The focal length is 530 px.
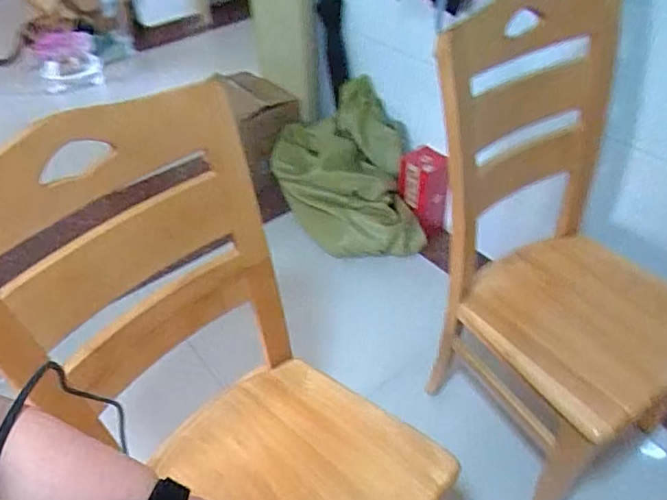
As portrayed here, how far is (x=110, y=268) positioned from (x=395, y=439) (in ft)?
1.777

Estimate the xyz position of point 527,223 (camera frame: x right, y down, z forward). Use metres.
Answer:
(0.555, -0.075, 1.506)

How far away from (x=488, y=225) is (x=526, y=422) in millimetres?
532

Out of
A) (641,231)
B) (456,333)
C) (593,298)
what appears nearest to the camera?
(593,298)

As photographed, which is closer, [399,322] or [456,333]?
[456,333]

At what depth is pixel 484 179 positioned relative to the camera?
1091 mm

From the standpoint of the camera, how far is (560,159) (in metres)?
1.110

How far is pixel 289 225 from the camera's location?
1906mm

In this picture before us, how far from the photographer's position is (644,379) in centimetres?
102.7

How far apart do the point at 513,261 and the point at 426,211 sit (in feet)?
2.013

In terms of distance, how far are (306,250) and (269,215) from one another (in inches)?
8.41

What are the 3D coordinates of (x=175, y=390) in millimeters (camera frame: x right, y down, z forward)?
(-472, 420, 1578)

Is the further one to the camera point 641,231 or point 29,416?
point 641,231

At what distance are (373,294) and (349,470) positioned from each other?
94.4cm

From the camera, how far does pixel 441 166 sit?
1702 mm

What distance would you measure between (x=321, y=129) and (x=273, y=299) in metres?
1.045

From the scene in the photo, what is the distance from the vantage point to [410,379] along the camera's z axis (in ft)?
5.170

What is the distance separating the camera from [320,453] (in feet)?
2.981

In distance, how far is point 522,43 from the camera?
3.344 ft

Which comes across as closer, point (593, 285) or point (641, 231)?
point (593, 285)

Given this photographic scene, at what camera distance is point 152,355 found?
835 millimetres

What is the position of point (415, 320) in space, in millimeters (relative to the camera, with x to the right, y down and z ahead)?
(265, 229, 1698)

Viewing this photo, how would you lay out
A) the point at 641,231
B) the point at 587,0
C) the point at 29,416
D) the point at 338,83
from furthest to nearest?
the point at 338,83
the point at 641,231
the point at 587,0
the point at 29,416
